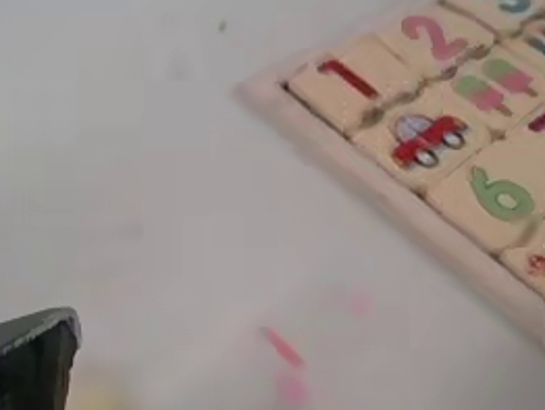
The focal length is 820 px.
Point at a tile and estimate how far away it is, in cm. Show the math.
Pixel: (500, 190)
Edges: (470, 159), (527, 231)
Size in the image = sqrt((527 - 470)^2 + (231 - 159)^2) = 92 px
Actual size ≈ 2.7 cm
Depth = focal length * actual size / size in the image = 820 * 2.7 / 92 = 24.1 cm
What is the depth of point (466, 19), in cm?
27.3
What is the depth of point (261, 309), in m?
0.20
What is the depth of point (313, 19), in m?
0.27
